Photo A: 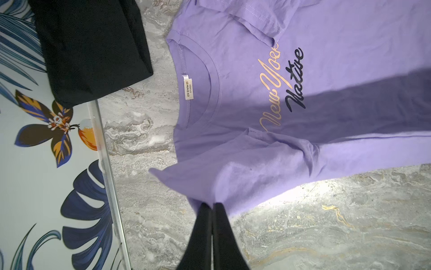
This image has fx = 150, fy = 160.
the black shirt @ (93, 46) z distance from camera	28.4 cm
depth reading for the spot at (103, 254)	32.9 cm
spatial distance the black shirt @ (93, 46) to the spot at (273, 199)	44.9 cm
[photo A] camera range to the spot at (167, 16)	30.5 cm
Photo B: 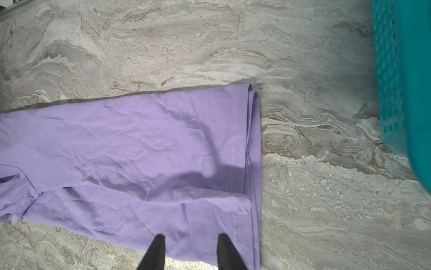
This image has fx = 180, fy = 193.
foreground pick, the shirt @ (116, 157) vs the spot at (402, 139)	The spot at (402, 139)
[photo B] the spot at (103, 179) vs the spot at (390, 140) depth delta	10.3 cm
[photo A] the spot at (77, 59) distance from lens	29.1 cm
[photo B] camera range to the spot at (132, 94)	29.1 cm
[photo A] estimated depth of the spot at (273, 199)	30.9 cm
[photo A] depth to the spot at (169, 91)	31.0 cm
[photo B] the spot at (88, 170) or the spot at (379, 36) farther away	The spot at (88, 170)
